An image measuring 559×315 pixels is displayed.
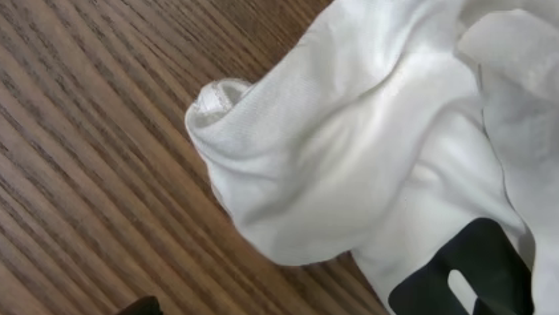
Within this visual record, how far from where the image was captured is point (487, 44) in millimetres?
118

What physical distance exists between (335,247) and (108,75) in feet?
0.297

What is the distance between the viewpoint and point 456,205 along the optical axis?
147mm

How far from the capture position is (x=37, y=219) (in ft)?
0.461

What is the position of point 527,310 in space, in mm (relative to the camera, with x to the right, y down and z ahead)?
(95, 58, 154)

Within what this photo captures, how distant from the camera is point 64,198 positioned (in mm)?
140

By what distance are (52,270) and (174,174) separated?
4.9 centimetres

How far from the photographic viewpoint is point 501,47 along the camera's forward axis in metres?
0.116

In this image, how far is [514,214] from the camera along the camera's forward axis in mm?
147

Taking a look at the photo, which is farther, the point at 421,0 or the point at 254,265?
the point at 254,265

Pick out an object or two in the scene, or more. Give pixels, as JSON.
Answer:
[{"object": "bunched sleeve", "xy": [333, 152]}]

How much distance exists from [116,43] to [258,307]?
98 mm

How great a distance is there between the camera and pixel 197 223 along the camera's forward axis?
14.6 cm

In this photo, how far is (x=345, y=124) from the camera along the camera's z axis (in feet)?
0.432

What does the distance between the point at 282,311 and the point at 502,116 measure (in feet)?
0.330

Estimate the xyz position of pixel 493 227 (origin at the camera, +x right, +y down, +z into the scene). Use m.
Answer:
(0.078, 0.026, 0.149)

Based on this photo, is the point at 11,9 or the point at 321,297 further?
the point at 321,297
